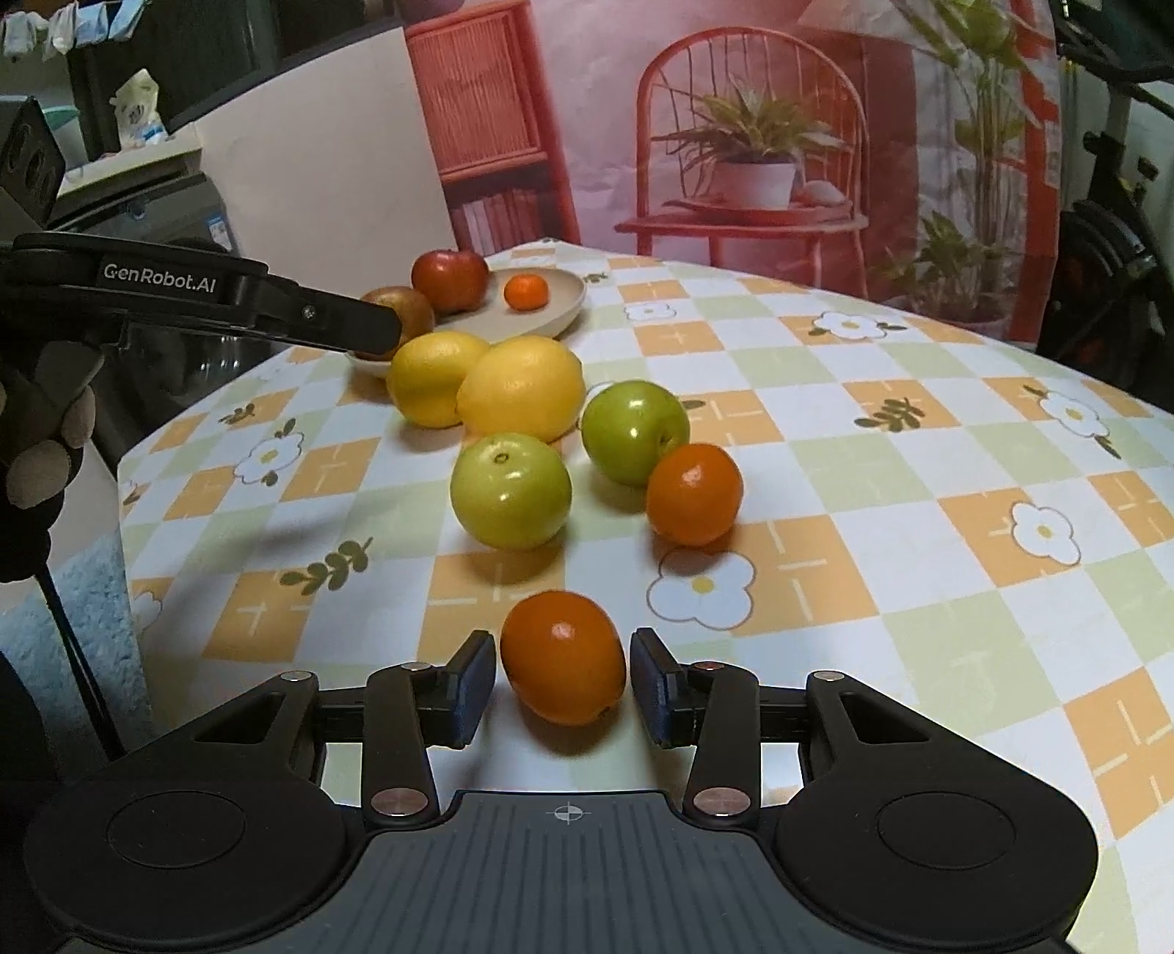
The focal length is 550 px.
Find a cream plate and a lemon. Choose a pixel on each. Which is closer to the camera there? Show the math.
Cream plate: pixel (495, 323), depth ≈ 42.5 cm
Lemon: pixel (425, 372), depth ≈ 28.0 cm
Comparison: 28.0 < 42.5
Answer: lemon
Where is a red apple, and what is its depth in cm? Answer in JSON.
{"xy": [454, 279], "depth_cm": 42.4}
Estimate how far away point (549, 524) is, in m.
0.208
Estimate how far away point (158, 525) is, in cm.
29.9
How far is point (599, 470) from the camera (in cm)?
23.7
